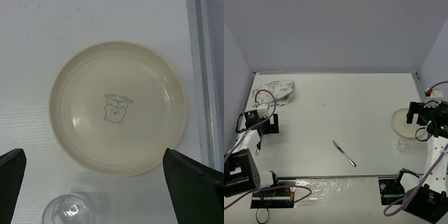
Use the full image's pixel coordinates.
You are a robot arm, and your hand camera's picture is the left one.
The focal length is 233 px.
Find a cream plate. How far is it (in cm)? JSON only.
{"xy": [117, 107], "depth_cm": 35.2}
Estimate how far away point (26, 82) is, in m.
0.36
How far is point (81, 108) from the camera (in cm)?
35.3
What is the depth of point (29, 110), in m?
0.35
